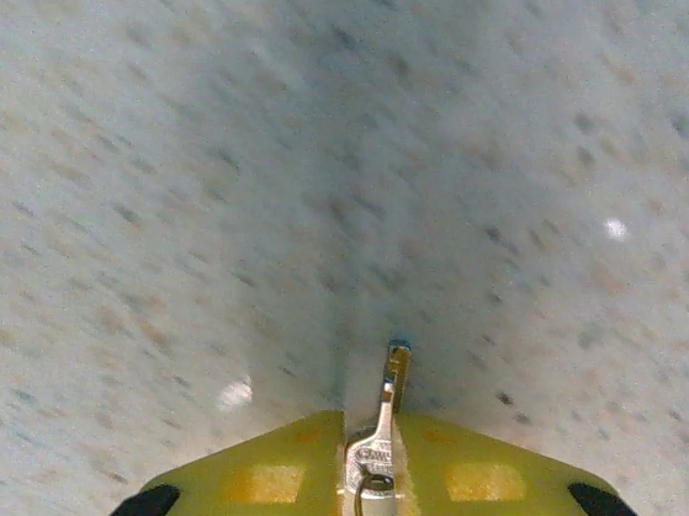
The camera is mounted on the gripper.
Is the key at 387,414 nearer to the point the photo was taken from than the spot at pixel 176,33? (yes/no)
No

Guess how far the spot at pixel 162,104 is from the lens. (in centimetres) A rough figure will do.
7 centimetres.

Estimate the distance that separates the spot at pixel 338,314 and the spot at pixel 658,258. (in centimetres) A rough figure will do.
It comes to 5 centimetres.

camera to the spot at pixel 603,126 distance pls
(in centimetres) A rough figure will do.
The spot at pixel 603,126 sits about 7 centimetres away.

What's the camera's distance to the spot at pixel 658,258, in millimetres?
Somewhere near 77 millimetres.

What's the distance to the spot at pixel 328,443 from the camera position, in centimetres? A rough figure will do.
It's 8 centimetres away.

